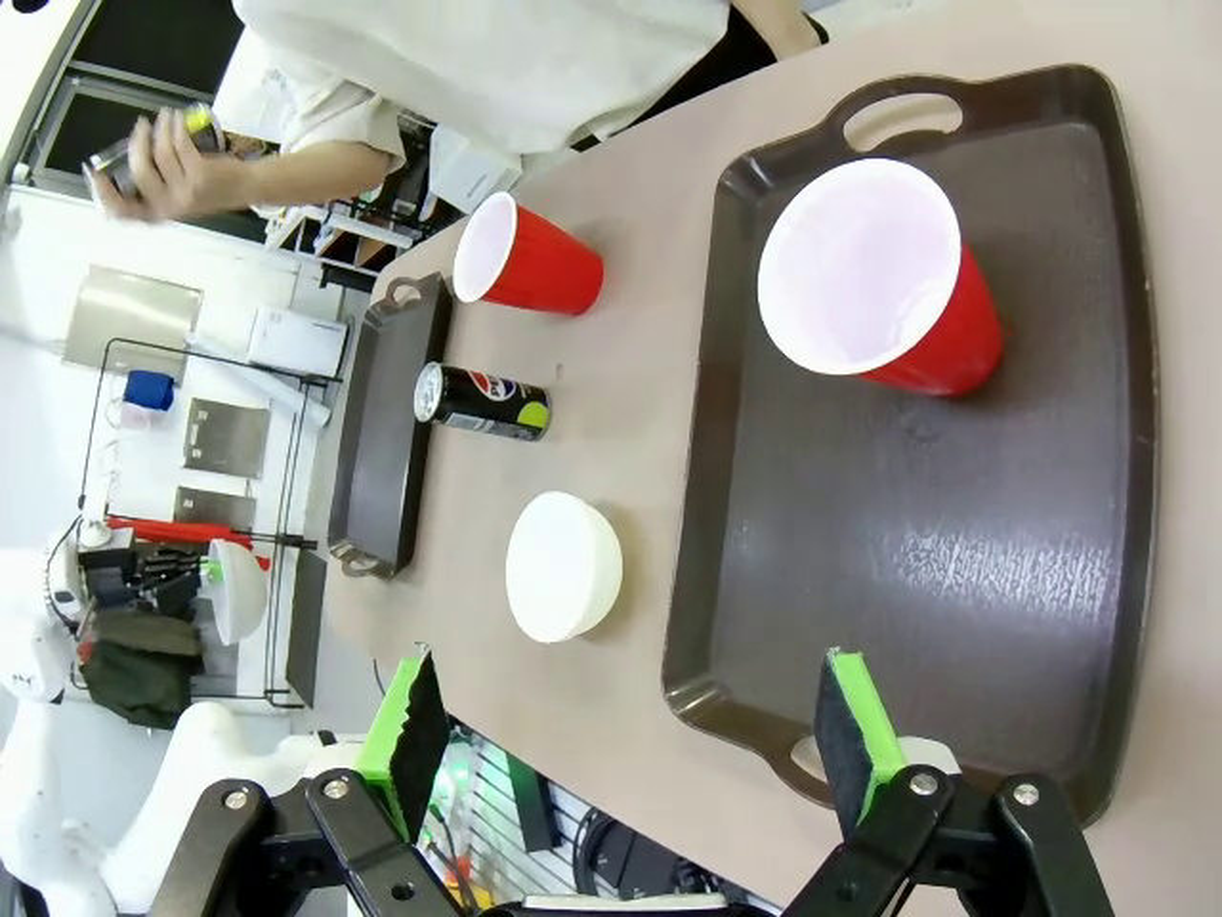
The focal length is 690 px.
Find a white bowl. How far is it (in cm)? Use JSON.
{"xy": [562, 558], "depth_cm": 51.4}
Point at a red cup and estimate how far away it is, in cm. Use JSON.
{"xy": [516, 258], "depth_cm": 53.0}
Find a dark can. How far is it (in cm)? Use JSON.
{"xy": [464, 400], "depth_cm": 56.9}
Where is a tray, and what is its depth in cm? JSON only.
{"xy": [965, 539], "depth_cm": 32.3}
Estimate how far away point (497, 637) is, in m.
0.65
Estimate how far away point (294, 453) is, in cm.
444.8
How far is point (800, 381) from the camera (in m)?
0.42
